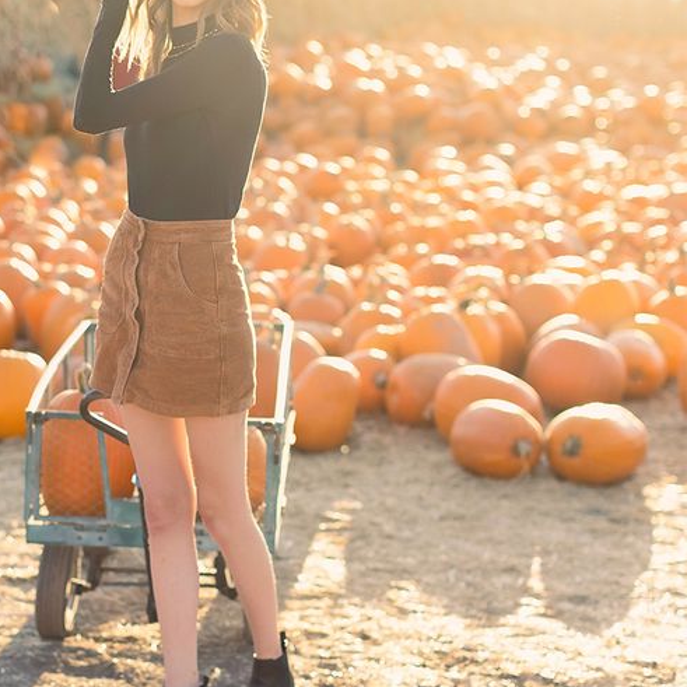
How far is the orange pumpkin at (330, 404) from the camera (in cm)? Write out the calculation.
Edges: (326, 355), (326, 452)
Real size ≈ 37.0 cm
Size in pixels = 452 − 355 = 97 px
Focal length ≈ 1440 px
Distance from the camera = focal length × real size / size in pixels = 1440 × 37.0 / 97 = 549.3 cm
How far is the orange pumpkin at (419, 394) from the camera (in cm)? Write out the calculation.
Edges: (443, 354), (399, 424)
Real size ≈ 32.9 cm
Size in pixels = √((443 − 399)² + (424 − 354)²) = 83 px
Distance from the camera = focal length × real size / size in pixels = 1440 × 32.9 / 83 = 570.8 cm
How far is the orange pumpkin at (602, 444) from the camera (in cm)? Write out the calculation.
Edges: (544, 444), (648, 444)
Real size ≈ 36.7 cm
Size in pixels = 648 − 544 = 104 px
Distance from the camera = focal length × real size / size in pixels = 1440 × 36.7 / 104 = 508.2 cm
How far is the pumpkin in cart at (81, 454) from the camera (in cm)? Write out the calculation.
Edges: (77, 391), (77, 517)
Real size ≈ 33.8 cm
Size in pixels = 517 − 391 = 126 px
Distance from the camera = focal length × real size / size in pixels = 1440 × 33.8 / 126 = 386.3 cm
